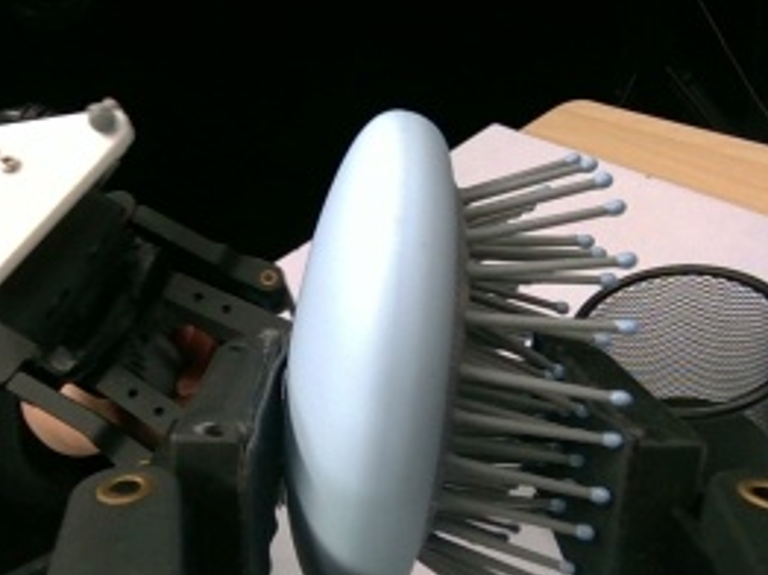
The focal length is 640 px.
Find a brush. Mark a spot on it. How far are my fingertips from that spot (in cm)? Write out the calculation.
Where the fingertips would meet: pixel (392, 368), depth ≈ 11.2 cm
Brush: pixel (464, 435), depth ≈ 8.9 cm
Forward = object depth - fingertip depth = 8.9 - 11.2 = -2.3 cm
Right of the fingertips ≈ 0.8 cm
Down from the fingertips ≈ 0.8 cm
Straight-line distance = √(forward² + right² + down²) = √((-2.3)² + 0.8² + 0.8²) = 2.6 cm
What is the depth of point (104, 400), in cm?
19.7
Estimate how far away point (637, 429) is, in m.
0.073
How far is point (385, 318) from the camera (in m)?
0.071
